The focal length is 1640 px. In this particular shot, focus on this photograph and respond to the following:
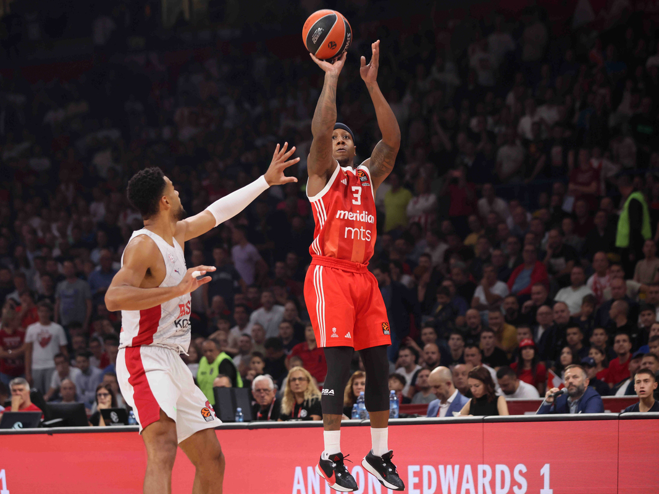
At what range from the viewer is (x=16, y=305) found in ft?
89.2

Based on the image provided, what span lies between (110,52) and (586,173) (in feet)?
53.7

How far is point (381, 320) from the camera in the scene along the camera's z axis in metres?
10.9

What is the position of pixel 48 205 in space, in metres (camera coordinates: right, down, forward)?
(-5.71, -0.83, 33.27)

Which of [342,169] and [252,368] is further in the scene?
[252,368]

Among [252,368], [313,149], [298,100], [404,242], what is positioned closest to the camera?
[313,149]

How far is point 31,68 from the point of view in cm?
3864

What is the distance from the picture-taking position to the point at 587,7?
92.5ft

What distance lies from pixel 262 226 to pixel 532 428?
1596 centimetres

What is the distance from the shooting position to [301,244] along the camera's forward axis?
2693 centimetres

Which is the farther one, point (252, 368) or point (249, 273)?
point (249, 273)

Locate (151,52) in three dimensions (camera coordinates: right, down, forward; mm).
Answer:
(-4024, -4379, 36942)

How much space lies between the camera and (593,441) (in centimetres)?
1226

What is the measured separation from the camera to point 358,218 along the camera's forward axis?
10.9 m

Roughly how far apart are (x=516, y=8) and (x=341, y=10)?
474 centimetres

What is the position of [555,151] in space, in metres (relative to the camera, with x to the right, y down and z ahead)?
(3.48, -1.47, 25.29)

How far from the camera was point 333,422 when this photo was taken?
10407 millimetres

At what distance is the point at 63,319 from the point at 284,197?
4626 millimetres

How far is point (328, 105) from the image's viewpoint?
33.9ft

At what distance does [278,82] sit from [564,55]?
781cm

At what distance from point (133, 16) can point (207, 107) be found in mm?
4811

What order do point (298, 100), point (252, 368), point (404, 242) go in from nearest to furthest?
1. point (252, 368)
2. point (404, 242)
3. point (298, 100)
